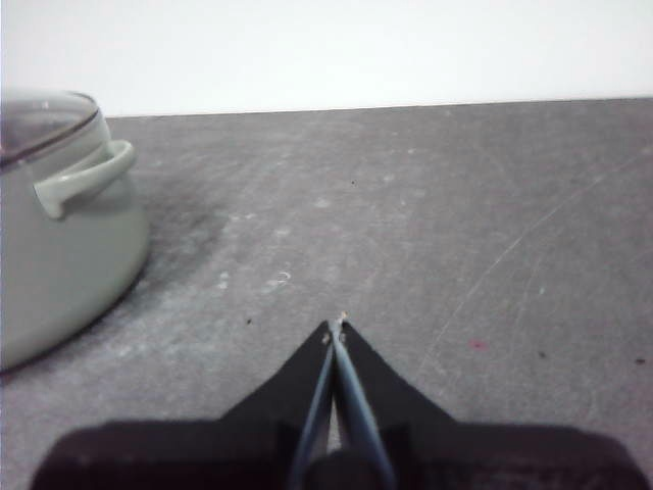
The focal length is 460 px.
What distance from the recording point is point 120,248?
13.46 inches

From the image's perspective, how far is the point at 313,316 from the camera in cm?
33.0

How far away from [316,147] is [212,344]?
0.37m

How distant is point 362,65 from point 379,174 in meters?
0.28

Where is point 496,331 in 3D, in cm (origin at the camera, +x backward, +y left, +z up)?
(-29.8, -10.4, -5.7)

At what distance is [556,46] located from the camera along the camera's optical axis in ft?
2.12

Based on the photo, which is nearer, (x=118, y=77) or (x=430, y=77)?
(x=430, y=77)

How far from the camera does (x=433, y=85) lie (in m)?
0.71

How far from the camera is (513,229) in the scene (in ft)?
1.30

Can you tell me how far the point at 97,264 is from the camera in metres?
0.32

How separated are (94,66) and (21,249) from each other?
0.68 metres

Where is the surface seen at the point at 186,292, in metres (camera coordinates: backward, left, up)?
(-0.372, 0.120, -0.039)

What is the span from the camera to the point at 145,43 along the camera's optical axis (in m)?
0.78

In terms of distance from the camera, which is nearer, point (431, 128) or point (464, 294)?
point (464, 294)

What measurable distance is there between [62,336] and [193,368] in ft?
0.31

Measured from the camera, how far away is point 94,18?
30.39 inches

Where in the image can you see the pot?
(61, 235)

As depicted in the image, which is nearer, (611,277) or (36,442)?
(36,442)
